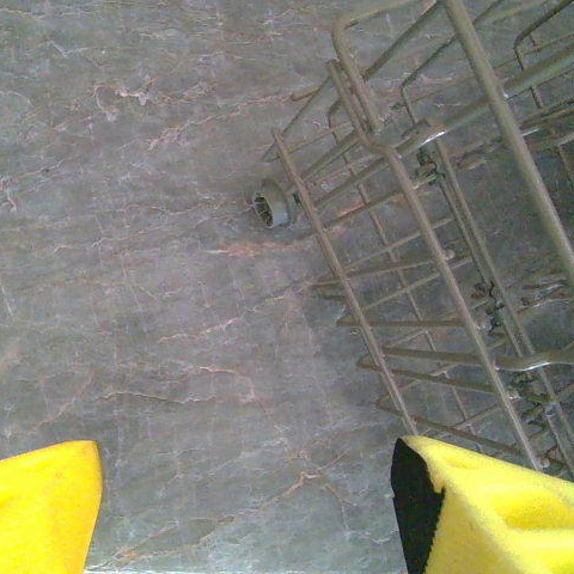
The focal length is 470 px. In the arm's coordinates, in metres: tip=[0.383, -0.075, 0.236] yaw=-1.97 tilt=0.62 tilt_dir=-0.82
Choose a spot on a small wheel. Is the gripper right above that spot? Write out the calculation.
Small wheel: at (275, 209)
Where the gripper would land: (155, 379)
Gap right in the picture ≈ 0.072 m
Gap up in the picture ≈ 0.106 m
Picture right, in the arm's axes = (cos(yaw), sin(yaw)) = (cos(-1.97), sin(-1.97)) = (-0.389, -0.921)
Picture up, in the arm's axes = (-sin(yaw), cos(yaw)) = (0.921, -0.389)
Move = gap right · picture right + gap up · picture up = 0.072 · (-0.389, -0.921) + 0.106 · (0.921, -0.389) = (0.070, -0.108) m
Target = tip + move = (0.383, -0.075) + (0.070, -0.108) = (0.453, -0.183) m
Length of the move = √(0.070² + (-0.108)²) = 0.129 m
Lined up (within 0.02 m)? 0.129 ≥ 0.02, so no
